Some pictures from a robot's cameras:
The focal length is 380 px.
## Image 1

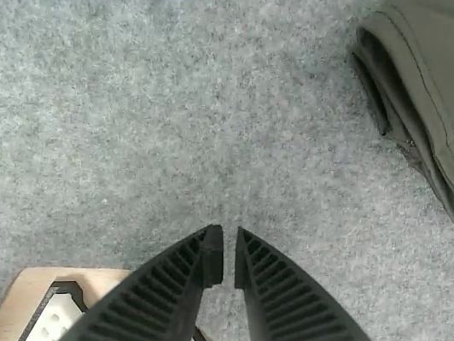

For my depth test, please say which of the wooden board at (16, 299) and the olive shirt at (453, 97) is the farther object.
wooden board
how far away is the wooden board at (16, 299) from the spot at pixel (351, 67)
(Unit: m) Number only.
0.244
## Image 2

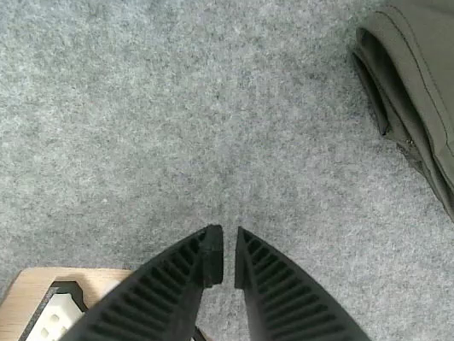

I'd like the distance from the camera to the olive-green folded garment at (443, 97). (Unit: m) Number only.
0.204
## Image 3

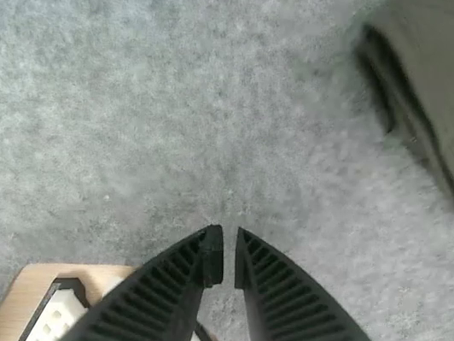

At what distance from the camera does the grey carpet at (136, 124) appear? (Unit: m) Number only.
0.219
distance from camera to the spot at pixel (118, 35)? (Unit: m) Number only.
0.210
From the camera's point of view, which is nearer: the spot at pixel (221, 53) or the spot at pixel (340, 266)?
spot at pixel (221, 53)
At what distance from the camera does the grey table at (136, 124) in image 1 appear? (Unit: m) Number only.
0.221
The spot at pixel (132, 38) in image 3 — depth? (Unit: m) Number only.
0.211
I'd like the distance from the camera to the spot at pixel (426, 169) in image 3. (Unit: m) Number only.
0.238
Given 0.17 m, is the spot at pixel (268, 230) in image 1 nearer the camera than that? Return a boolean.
False
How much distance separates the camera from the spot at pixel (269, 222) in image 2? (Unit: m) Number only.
0.241
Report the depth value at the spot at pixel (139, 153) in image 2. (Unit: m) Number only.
0.224
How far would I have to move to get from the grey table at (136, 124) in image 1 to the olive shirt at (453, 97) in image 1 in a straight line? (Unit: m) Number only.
0.176
